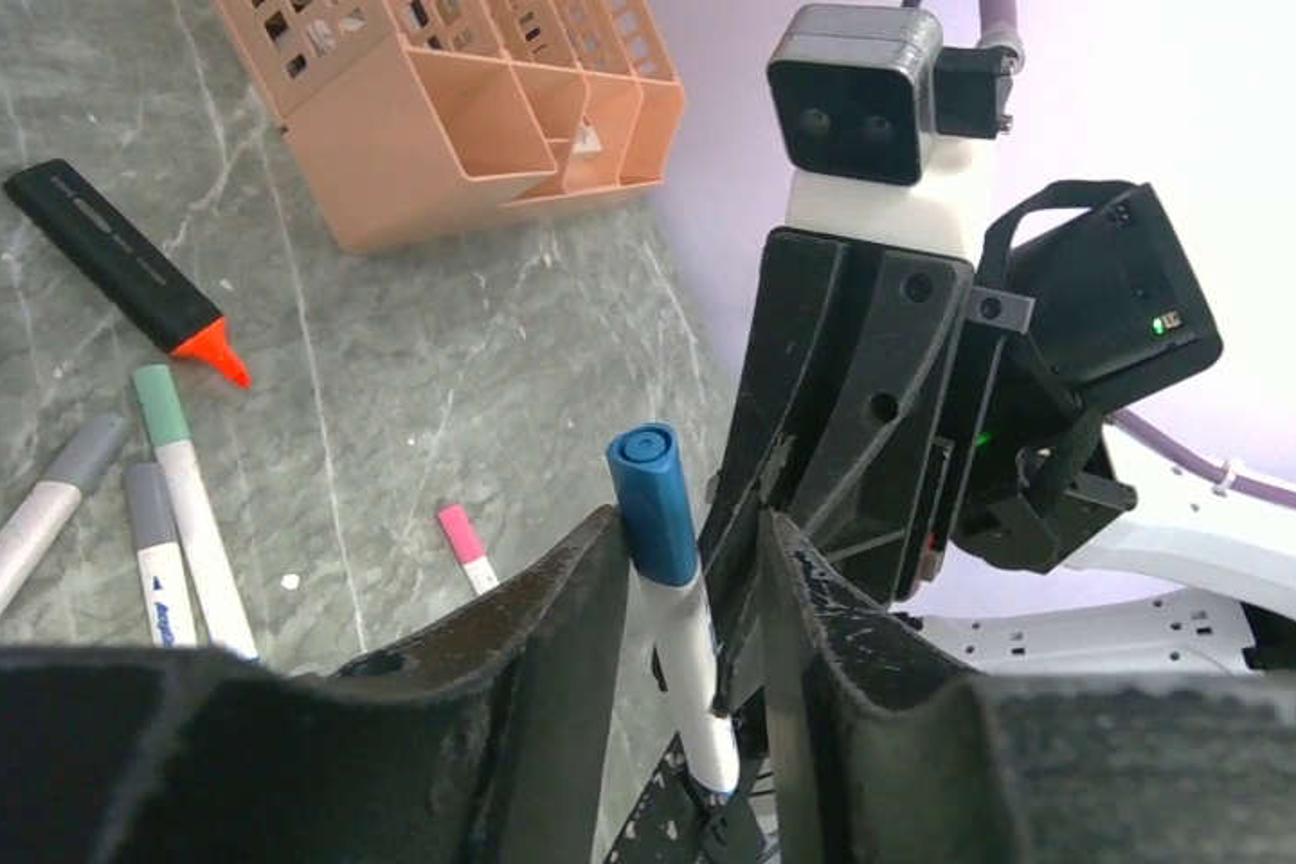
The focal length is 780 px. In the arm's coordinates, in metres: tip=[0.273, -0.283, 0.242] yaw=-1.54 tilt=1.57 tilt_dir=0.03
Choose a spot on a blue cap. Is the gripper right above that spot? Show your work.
Blue cap: at (645, 450)
Spot straight below the gripper: (92, 727)
Offset right in the image ≈ -0.026 m (measured in the arm's xy plane; from this camera angle, the point appears right of the landing spot)
Offset up in the image ≈ -0.001 m
Image right, in the arm's axes = (cos(yaw), sin(yaw)) = (cos(-1.54), sin(-1.54)) = (0.031, -1.000)
Image up, in the arm's axes = (-sin(yaw), cos(yaw)) = (1.000, 0.031)
Move = offset right * image right + offset up * image up = -0.026 * (0.031, -1.000) + (-0.001) * (1.000, 0.031) = (-0.002, 0.026) m
New position = tip + move = (0.273, -0.283) + (-0.002, 0.026) = (0.271, -0.257) m
Distance to move = sqrt((-0.002)^2 + 0.026^2) = 0.026 m
Lined up (within 0.02 m)? 0.026 >= 0.02, so no
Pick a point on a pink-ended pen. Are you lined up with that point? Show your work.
Pink-ended pen: at (459, 531)
Spot straight below the gripper: (92, 727)
Offset right in the image ≈ 0.109 m
Offset up in the image ≈ 0.130 m
Image right, in the arm's axes = (cos(yaw), sin(yaw)) = (cos(-1.54), sin(-1.54)) = (0.031, -1.000)
Image up, in the arm's axes = (-sin(yaw), cos(yaw)) = (1.000, 0.031)
Move = offset right * image right + offset up * image up = 0.109 * (0.031, -1.000) + 0.130 * (1.000, 0.031) = (0.133, -0.105) m
New position = tip + move = (0.273, -0.283) + (0.133, -0.105) = (0.406, -0.388) m
Distance to move = sqrt(0.133^2 + (-0.105)^2) = 0.169 m
Lined up (within 0.02 m)? 0.169 >= 0.02, so no
